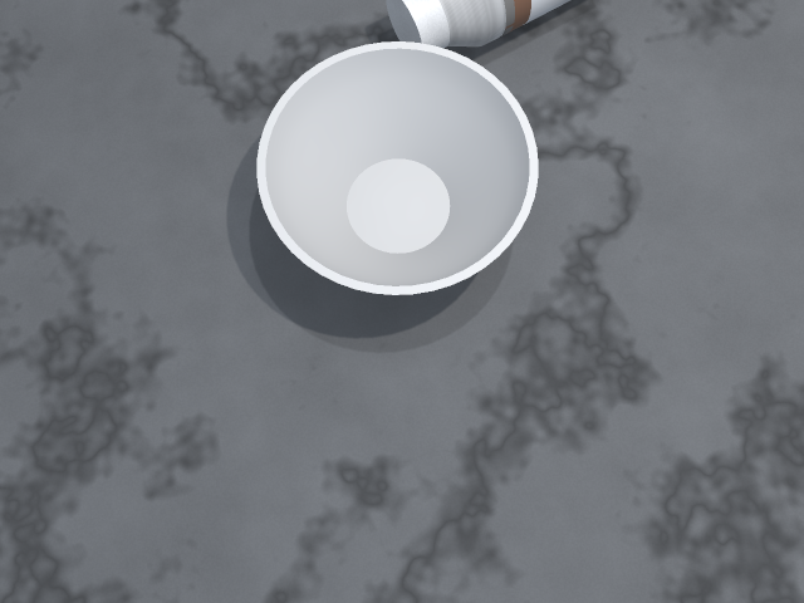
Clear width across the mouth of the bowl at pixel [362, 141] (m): 0.10
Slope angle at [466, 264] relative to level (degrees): 58
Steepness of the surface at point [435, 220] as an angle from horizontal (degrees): 0
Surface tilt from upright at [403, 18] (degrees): 0
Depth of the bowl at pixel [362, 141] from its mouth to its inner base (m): 0.04
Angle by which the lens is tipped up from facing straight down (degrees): 18
